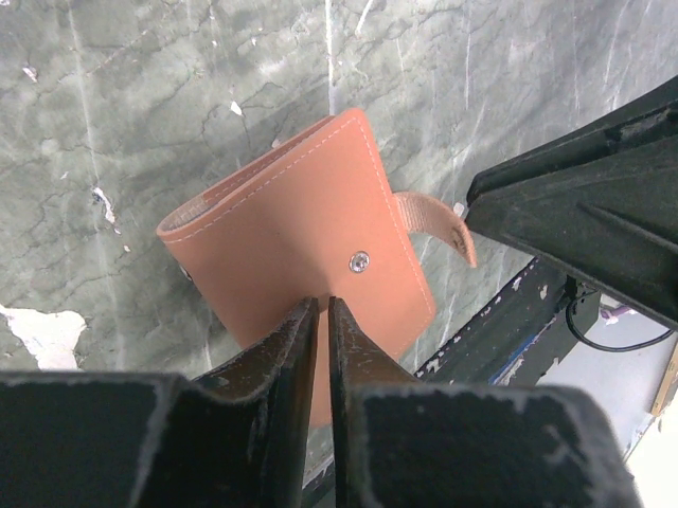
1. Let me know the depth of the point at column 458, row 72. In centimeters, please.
18.3 cm
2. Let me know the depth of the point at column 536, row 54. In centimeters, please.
21.3 cm
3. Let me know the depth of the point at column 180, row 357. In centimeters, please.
14.3 cm
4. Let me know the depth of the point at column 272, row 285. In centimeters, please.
13.7 cm
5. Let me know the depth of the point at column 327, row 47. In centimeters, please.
14.2 cm
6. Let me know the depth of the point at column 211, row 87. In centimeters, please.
12.4 cm
